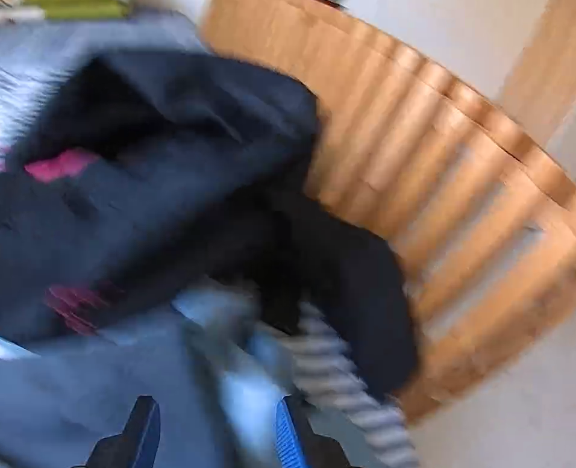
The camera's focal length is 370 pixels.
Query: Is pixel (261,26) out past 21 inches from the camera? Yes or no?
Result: Yes
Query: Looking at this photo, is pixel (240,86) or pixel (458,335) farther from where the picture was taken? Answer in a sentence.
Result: When pixel (240,86) and pixel (458,335) are compared by camera distance, the farther is pixel (458,335).
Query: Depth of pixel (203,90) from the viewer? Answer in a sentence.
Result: The estimated depth of pixel (203,90) from the camera is 7.8 inches.
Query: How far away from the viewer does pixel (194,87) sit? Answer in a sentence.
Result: Pixel (194,87) sits 7.8 inches from the camera.
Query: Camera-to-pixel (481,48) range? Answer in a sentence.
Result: Pixel (481,48) appears at a camera distance of 86.7 inches.
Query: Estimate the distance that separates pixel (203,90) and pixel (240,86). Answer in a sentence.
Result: The distance of pixel (203,90) from pixel (240,86) is about 0.8 inches.
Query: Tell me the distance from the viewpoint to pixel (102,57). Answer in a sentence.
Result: Pixel (102,57) is at a depth of 8.0 inches.
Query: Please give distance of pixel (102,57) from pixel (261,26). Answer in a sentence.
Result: Measured in 3D, the distance from pixel (102,57) to pixel (261,26) is 28.8 inches.
